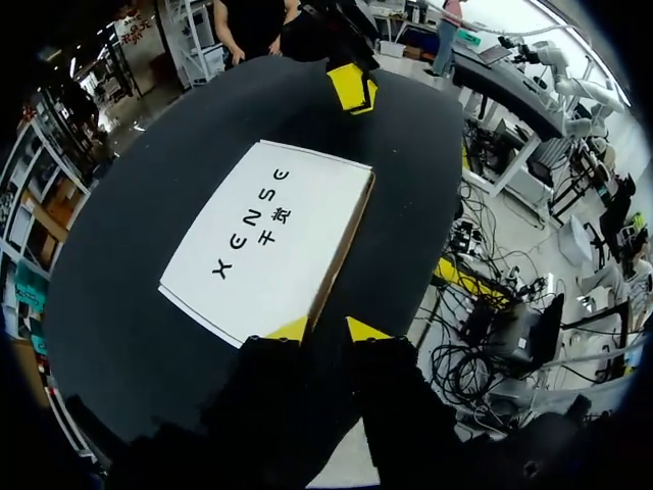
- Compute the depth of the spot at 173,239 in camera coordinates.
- 216 mm.
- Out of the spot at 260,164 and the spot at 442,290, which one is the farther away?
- The spot at 442,290.
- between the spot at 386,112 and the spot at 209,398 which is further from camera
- The spot at 386,112.
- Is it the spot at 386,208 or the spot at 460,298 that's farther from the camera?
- The spot at 460,298.
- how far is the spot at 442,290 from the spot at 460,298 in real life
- 103 mm.
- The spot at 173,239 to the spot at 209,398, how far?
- 187 mm.
